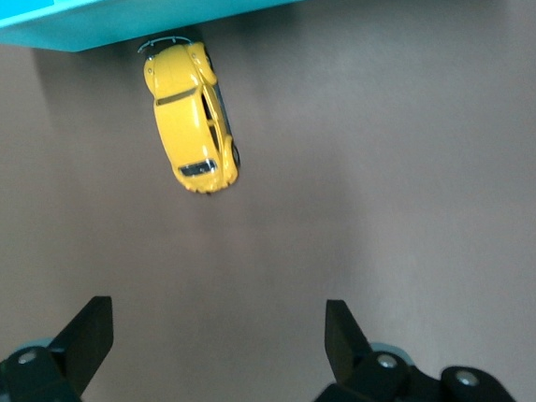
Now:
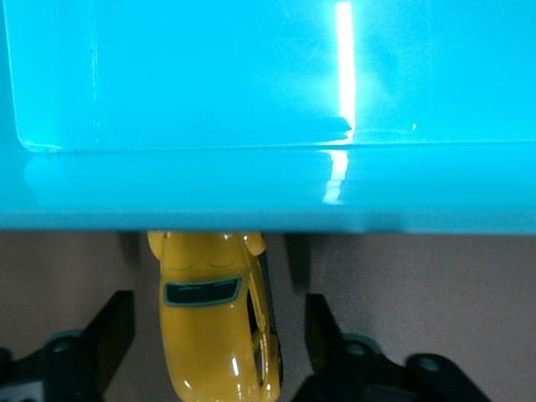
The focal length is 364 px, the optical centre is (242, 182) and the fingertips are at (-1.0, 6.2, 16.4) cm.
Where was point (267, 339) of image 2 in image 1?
[220, 129]
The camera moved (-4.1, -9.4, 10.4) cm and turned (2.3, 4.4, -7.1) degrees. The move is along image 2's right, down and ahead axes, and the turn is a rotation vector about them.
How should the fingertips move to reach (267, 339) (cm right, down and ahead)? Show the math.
Same point in image 1: (220, 129)
Lens distortion: small
With the camera's turn undone = (220, 129) rotated by (-2.3, -4.4, 7.1) degrees = (198, 139)
Disparity in y = 139 - 339 = -200 px
Pixels from centre = 139 - 182 = -43 px
Depth = (focal length * move down - pixels from centre * move ahead) / disparity = (364 * (-9.4) - (-43) * 10.4) / (-200) = (-3421.6 - (-447.2)) / (-200) = -2974.4 / (-200) = 14.9 cm
Right of the camera = (x - centre x) * depth / focal length = (267 - 242) * 14.9 / 364 = 1.0 cm
Down from the camera = (y - centre y) * depth / focal length = (339 - 182) * 14.9 / 364 = 6.4 cm
Offset = (right, down, depth) - fingertips = (1.0, 6.4, 14.9) - (-1.0, 6.2, 16.4) = (2.0, 0.2, -1.5) cm
If I closed now, would that point be between the fingertips? maybe
